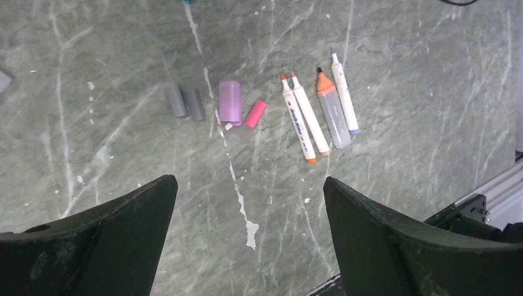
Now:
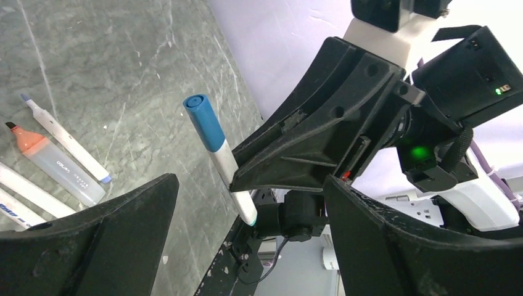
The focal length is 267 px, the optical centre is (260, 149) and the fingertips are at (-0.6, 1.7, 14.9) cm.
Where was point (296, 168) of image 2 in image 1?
out of view
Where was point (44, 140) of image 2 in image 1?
[332, 87]
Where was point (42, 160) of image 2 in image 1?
[326, 101]
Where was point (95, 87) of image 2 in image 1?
[375, 51]
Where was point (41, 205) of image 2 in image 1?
[312, 133]
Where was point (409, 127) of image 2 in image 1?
out of view
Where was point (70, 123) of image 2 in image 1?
[348, 77]
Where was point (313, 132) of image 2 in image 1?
out of view
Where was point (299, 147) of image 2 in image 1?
out of view
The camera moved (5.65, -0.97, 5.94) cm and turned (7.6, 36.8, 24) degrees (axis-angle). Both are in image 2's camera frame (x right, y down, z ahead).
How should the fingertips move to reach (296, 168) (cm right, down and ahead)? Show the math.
In image 1: out of view, so can't triangulate
Depth ≈ 18.8 cm
Right of the camera = (x - centre x) * depth / focal length = (296 - 260) * 18.8 / 267 = 2.5 cm
Down from the camera = (y - centre y) * depth / focal length = (168 - 149) * 18.8 / 267 = 1.3 cm
Offset = (right, down, depth) - fingertips = (2.5, 1.3, 18.8) - (-0.6, 1.7, 14.9) = (3.1, -0.4, 3.9) cm
Between the fingers? no
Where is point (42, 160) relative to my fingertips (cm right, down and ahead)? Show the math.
In image 1: (326, 101)
Lens distortion: small
With the camera's turn undone = (326, 101) rotated by (-7.6, -36.8, -24) degrees = (133, 149)
Shift in x = 133 - 42 = 91 px
Pixels from centre = 133 - 260 = -127 px
Depth = (focal length * move right - pixels from centre * move ahead) / shift = (267 * 5.65 - (-127) * 5.94) / 91 = (1508.55 - (-754.38)) / 91 = 2262.93 / 91 = 24.9 cm
Right of the camera ≈ -20.7 cm
Down from the camera ≈ 1.0 cm
Offset = (right, down, depth) - fingertips = (-20.7, 1.0, 24.9) - (-0.6, 1.7, 14.9) = (-20.1, -0.7, 10.0) cm
Between the fingers? no
